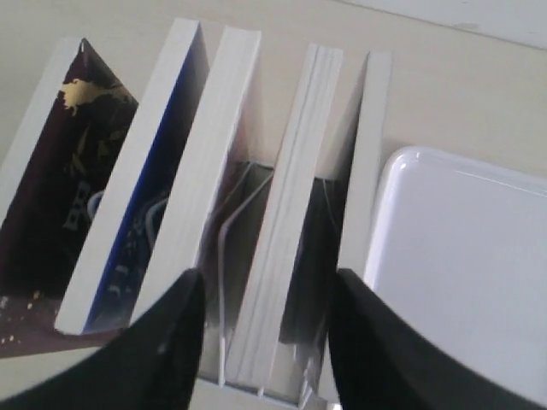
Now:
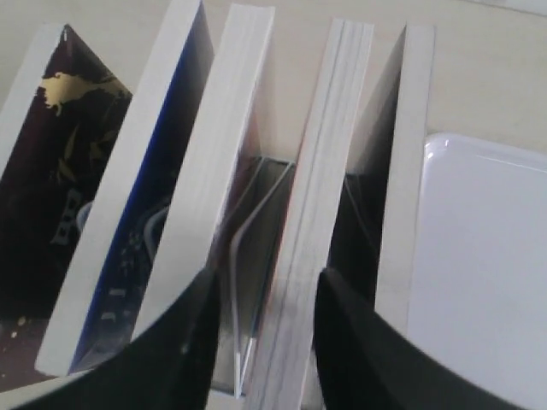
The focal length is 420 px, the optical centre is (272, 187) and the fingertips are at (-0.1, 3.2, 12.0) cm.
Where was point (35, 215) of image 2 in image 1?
[51, 202]
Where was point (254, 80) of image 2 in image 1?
[242, 94]
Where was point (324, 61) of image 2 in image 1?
[300, 78]
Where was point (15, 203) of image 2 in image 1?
[36, 190]
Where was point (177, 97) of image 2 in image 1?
[177, 106]
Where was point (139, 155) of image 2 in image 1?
[142, 157]
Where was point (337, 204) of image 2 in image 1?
[305, 208]
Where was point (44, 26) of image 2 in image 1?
[62, 39]
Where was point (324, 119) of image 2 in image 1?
[299, 129]
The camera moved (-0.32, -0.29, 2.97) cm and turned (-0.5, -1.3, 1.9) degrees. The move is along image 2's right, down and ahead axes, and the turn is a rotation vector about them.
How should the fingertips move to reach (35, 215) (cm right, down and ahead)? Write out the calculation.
In image 1: (51, 202)
Lens distortion: small
With the camera's turn undone = (51, 202) rotated by (0.5, 1.3, -1.9) degrees = (64, 205)
Shift in x = 64 - 35 = 29 px
Pixels from centre = 64 - 272 = -208 px
Depth = (focal length * move right - pixels from centre * move ahead) / shift = (420 * (-0.32) - (-208) * 2.97) / 29 = (-134.4 - (-617.76)) / 29 = 483.36 / 29 = 16.7 cm
Right of the camera = (x - centre x) * depth / focal length = (35 - 272) * 16.7 / 420 = -9.4 cm
Down from the camera = (y - centre y) * depth / focal length = (215 - 187) * 16.7 / 420 = 1.1 cm
From the fingertips = (right, down, depth) - fingertips = (-9.4, 1.1, 16.7) - (-0.1, 3.2, 12.0) = (-9.3, -2.1, 4.7) cm
Between the fingers? no
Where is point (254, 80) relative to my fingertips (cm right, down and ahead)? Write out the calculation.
In image 1: (242, 94)
Lens distortion: small
With the camera's turn undone = (242, 94) rotated by (0.5, 1.3, -1.9) degrees = (248, 91)
Shift in y = 91 - 80 = 11 px
Pixels from centre = 91 - 187 = -96 px
Depth = (focal length * move down - pixels from centre * move ahead) / shift = (420 * (-0.29) - (-96) * 2.97) / 11 = (-121.8 - (-285.12)) / 11 = 163.32 / 11 = 14.8 cm
Right of the camera = (x - centre x) * depth / focal length = (254 - 272) * 14.8 / 420 = -0.6 cm
Down from the camera = (y - centre y) * depth / focal length = (80 - 187) * 14.8 / 420 = -3.8 cm
From the fingertips = (right, down, depth) - fingertips = (-0.6, -3.8, 14.8) - (-0.1, 3.2, 12.0) = (-0.5, -7.0, 2.8) cm
Between the fingers? no
